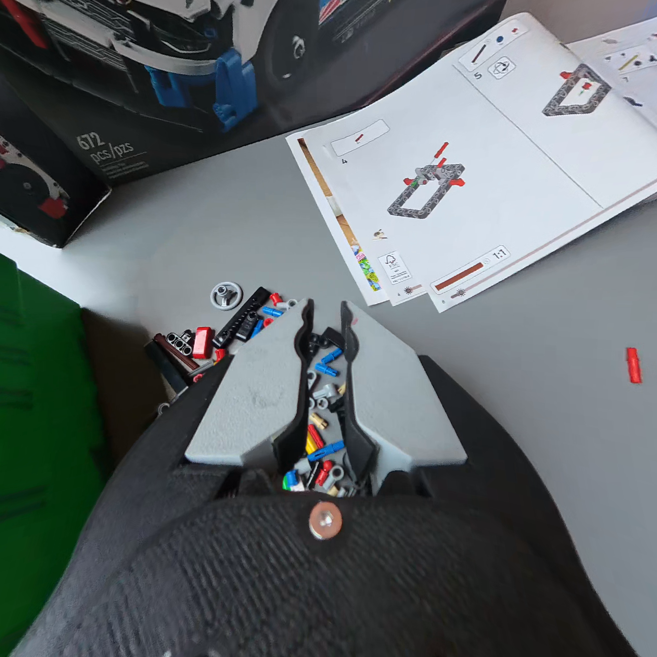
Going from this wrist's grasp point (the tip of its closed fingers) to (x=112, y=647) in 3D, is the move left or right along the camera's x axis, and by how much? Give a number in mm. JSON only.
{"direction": "left", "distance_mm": 29}

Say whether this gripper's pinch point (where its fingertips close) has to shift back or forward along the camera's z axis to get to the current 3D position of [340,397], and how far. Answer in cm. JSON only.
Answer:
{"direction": "forward", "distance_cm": 3.0}

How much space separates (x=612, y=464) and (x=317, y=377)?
0.621ft

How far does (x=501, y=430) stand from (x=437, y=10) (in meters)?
0.330

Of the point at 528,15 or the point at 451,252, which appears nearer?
the point at 451,252

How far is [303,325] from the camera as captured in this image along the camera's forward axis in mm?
110

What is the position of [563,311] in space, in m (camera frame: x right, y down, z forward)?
(0.171, -0.012, 0.201)

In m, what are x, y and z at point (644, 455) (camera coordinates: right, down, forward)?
(0.195, 0.078, 0.170)

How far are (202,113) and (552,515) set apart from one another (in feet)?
1.014

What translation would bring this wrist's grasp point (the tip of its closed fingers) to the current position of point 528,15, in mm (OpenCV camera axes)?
(173, -254, 85)

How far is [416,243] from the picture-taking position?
0.220m

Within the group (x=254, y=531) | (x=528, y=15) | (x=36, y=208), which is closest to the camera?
(x=254, y=531)

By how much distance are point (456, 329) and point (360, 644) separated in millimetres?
189

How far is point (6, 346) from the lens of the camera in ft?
0.447

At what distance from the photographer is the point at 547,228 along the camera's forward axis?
0.662ft

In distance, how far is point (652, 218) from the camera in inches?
8.78

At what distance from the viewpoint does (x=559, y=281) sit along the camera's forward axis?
0.208m

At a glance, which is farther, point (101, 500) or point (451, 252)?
point (451, 252)

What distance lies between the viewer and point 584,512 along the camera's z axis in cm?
16.1

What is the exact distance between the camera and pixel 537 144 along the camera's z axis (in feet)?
0.700

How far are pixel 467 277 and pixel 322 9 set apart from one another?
22.1 cm

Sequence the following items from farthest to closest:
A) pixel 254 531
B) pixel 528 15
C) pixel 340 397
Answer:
pixel 528 15
pixel 340 397
pixel 254 531

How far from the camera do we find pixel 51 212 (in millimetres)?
213

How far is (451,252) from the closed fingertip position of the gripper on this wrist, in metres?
0.123

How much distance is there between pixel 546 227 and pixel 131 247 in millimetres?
324

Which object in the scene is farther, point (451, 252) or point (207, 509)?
point (451, 252)

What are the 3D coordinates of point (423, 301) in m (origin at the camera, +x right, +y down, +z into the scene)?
(0.071, -0.020, 0.206)
